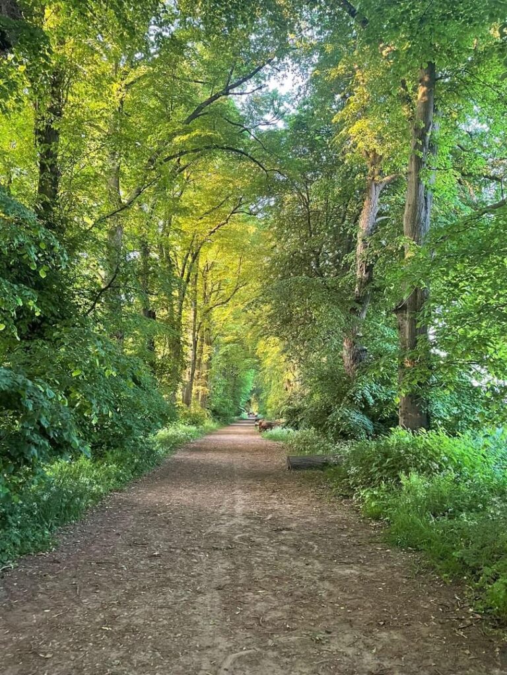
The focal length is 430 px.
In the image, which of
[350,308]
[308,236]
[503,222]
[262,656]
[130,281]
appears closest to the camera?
[262,656]

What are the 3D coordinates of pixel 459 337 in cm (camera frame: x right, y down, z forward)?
(268, 0, 561)

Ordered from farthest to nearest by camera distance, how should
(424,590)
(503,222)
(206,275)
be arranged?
1. (206,275)
2. (503,222)
3. (424,590)

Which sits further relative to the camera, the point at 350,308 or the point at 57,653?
the point at 350,308

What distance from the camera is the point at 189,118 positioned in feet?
39.5

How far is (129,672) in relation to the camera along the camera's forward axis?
2.79 meters

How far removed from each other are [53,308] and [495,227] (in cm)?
580

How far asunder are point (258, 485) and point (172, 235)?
34.2 feet

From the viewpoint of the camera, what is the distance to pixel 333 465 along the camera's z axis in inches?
392

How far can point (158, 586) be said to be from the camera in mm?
4117

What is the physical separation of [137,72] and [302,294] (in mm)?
7309

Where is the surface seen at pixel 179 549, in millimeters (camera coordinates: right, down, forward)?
(-890, 2566, 5207)

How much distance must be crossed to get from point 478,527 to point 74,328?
512 cm

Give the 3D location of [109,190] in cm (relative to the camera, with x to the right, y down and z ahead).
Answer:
(-297, -303, 888)

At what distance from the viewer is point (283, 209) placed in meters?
15.9

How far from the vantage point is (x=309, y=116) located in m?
14.5

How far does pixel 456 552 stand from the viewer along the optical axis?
429 centimetres

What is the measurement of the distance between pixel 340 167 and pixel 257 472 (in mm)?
9637

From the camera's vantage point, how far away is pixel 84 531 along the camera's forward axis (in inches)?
229

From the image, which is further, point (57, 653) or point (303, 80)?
point (303, 80)

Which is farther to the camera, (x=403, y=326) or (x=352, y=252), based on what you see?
(x=352, y=252)

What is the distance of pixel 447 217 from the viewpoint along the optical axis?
11258 millimetres

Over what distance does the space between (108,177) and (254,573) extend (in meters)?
8.09
